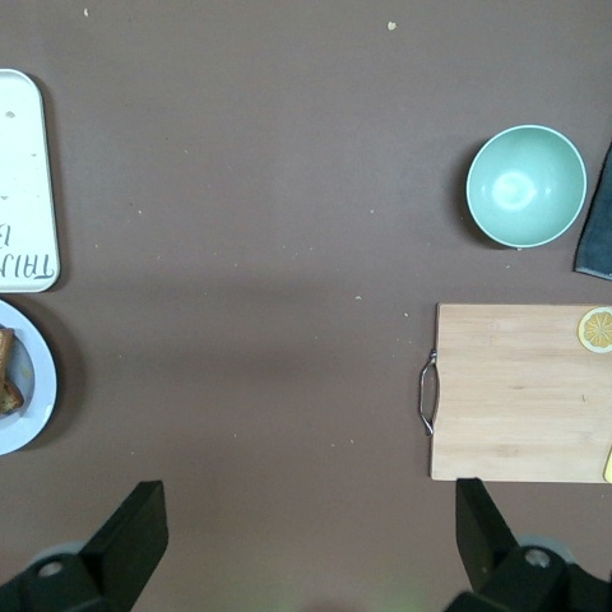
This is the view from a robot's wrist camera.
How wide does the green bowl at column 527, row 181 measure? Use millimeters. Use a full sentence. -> The span of the green bowl at column 527, row 181 from edge to edge is 129 millimeters.
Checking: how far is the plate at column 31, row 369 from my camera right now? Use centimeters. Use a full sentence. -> Seen from the camera, the plate at column 31, row 369 lies at a depth of 63 centimeters.
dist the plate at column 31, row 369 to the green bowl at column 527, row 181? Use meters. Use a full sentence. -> The green bowl at column 527, row 181 lies at a distance from the plate at column 31, row 369 of about 0.66 meters.
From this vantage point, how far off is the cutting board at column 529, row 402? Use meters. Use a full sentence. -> From the viewpoint of this photo, the cutting board at column 529, row 402 is 0.63 meters away.
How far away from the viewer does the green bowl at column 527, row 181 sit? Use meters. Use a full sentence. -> The depth of the green bowl at column 527, row 181 is 0.58 meters.
